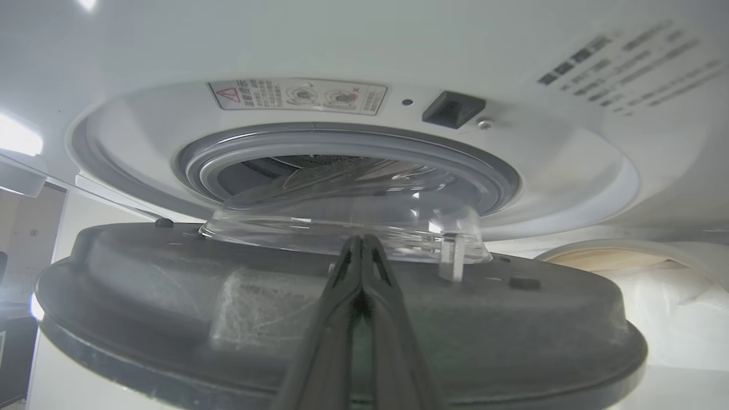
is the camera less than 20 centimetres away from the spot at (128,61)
Yes

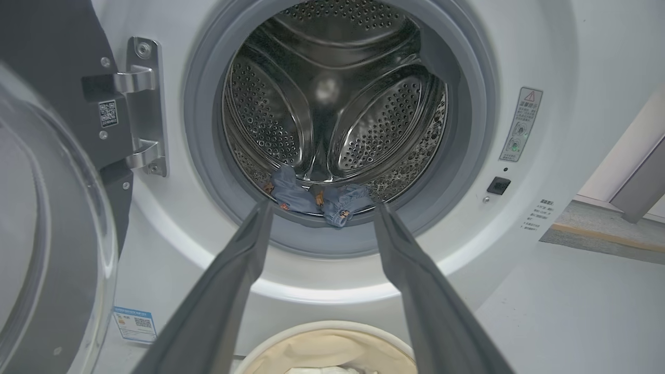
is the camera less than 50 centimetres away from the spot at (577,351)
No

